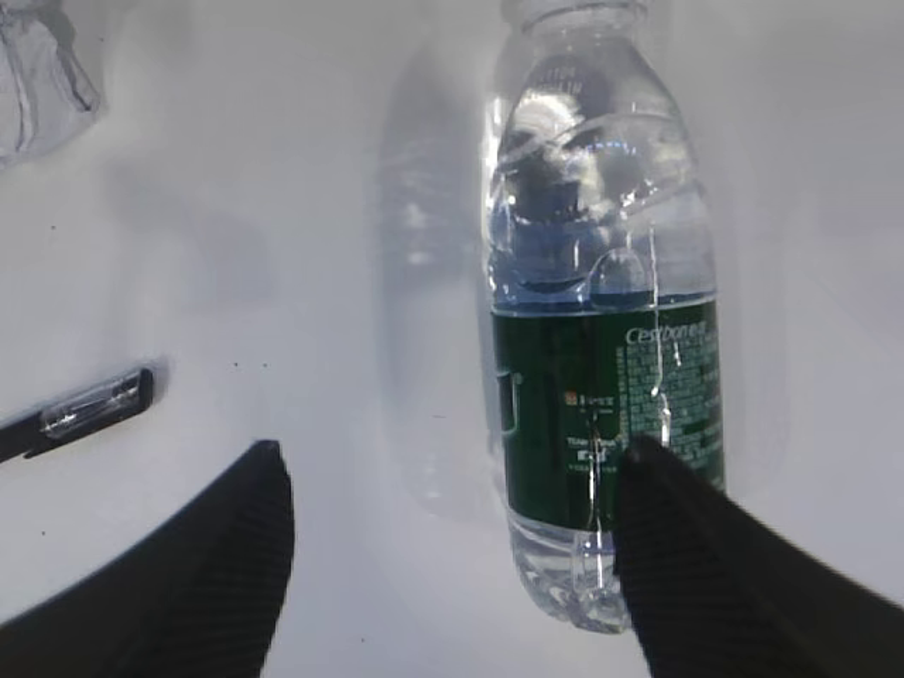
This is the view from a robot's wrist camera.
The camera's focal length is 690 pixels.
measured fingertip distance to the bottle at (601, 326) (m):
0.06
the crumpled paper at (43, 69) in-plane TCP correction (m; use signs: + is right and down):
(-0.12, -0.05)
the crumpled paper at (43, 69) along-axis offset from the jaw tips (m):
0.12
